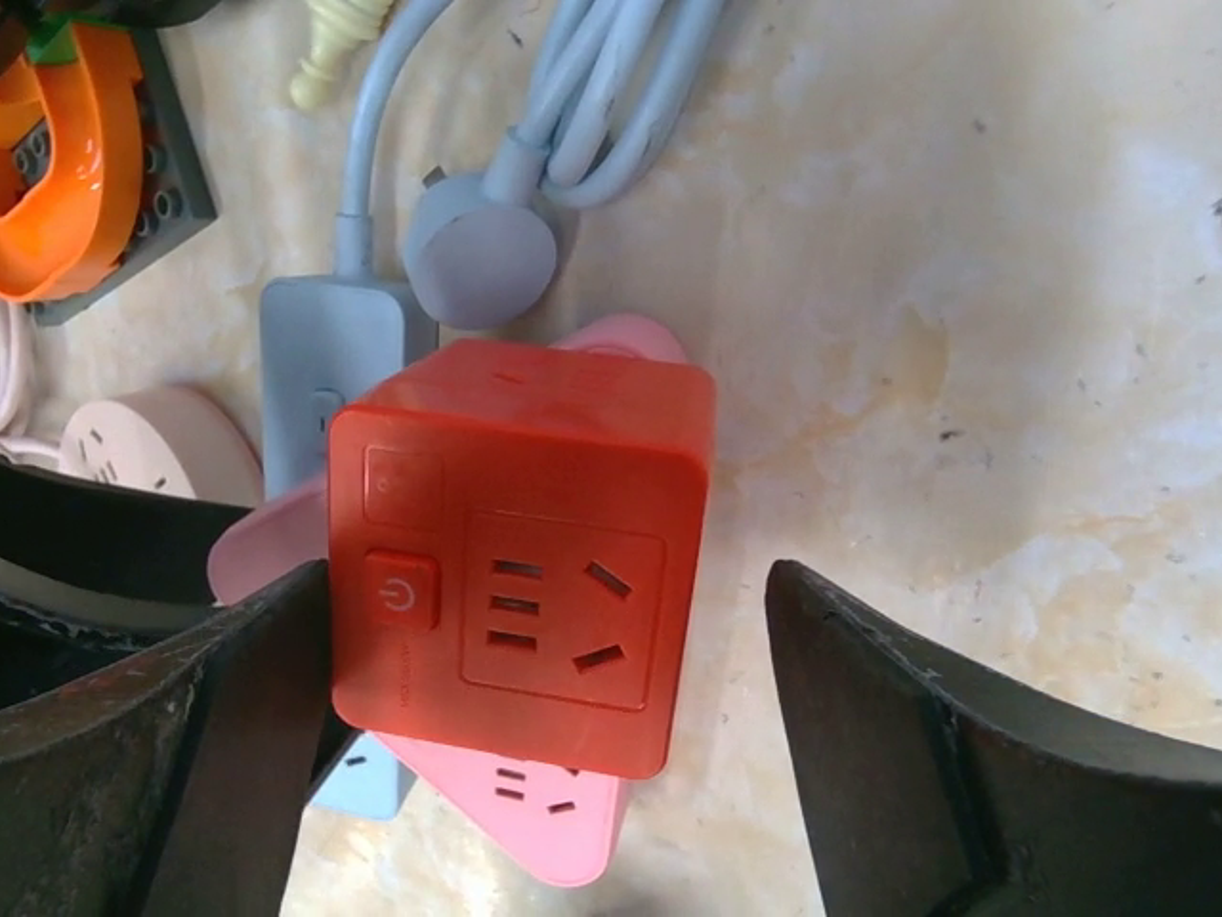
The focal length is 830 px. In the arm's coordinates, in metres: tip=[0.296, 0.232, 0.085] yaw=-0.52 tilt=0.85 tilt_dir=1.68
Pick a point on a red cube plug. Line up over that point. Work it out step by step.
Red cube plug: at (529, 554)
Going straight down, the gripper lands at: (555, 577)
Error right in the picture ≈ 0.010 m (measured parallel to the ground, though from here the point appears left of the landing spot)
Error up in the picture ≈ 0.011 m
Picture right, in the arm's axes = (cos(yaw), sin(yaw)) = (cos(-0.52), sin(-0.52)) = (0.868, -0.497)
Picture up, in the arm's axes = (-sin(yaw), cos(yaw)) = (0.497, 0.868)
Move = error right × picture right + error up × picture up = 0.010 × (0.868, -0.497) + 0.011 × (0.497, 0.868) = (0.014, 0.005) m
New position = tip + move = (0.296, 0.232) + (0.014, 0.005) = (0.310, 0.237) m
Distance to move = √(0.014² + 0.005²) = 0.015 m
Lined up before moving (within 0.02 m)? 0.015 < 0.02, so yes
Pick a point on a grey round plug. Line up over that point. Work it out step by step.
Grey round plug: at (478, 247)
Going straight down, the gripper lands at: (555, 577)
Error right in the picture ≈ -0.047 m
Error up in the picture ≈ 0.060 m
Picture right, in the arm's axes = (cos(yaw), sin(yaw)) = (cos(-0.52), sin(-0.52)) = (0.868, -0.497)
Picture up, in the arm's axes = (-sin(yaw), cos(yaw)) = (0.497, 0.868)
Move = error right × picture right + error up × picture up = -0.047 × (0.868, -0.497) + 0.060 × (0.497, 0.868) = (-0.011, 0.075) m
New position = tip + move = (0.296, 0.232) + (-0.011, 0.075) = (0.285, 0.307) m
Distance to move = √((-0.011)² + 0.075²) = 0.076 m
Lined up before moving (within 0.02 m)? 0.076 ≥ 0.02, so no
